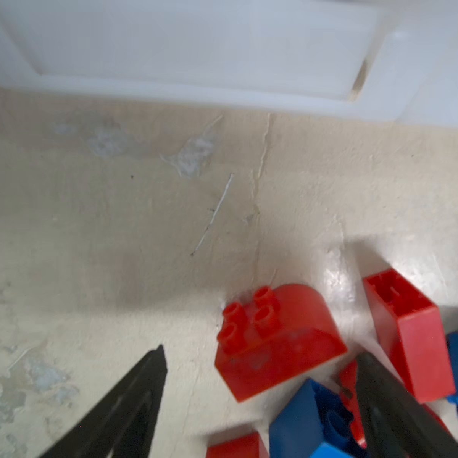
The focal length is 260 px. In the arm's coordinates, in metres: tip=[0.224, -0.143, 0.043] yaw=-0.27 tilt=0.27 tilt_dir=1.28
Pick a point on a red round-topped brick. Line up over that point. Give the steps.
Red round-topped brick: pixel (279, 341)
Spot straight below the gripper: (256, 363)
Error right in the picture ≈ 0.009 m
Error up in the picture ≈ 0.009 m
Picture right, in the arm's axes = (cos(yaw), sin(yaw)) = (cos(-0.27), sin(-0.27)) = (0.964, -0.267)
Picture up, in the arm's axes = (-sin(yaw), cos(yaw)) = (0.267, 0.964)
Move = error right × picture right + error up × picture up = 0.009 × (0.964, -0.267) + 0.009 × (0.267, 0.964) = (0.011, 0.006) m
Target = tip + move = (0.224, -0.143) + (0.011, 0.006) = (0.235, -0.137) m
Distance to move = √(0.011² + 0.006²) = 0.013 m
Lined up before the move (within 0.02 m)? 0.013 < 0.02, so yes
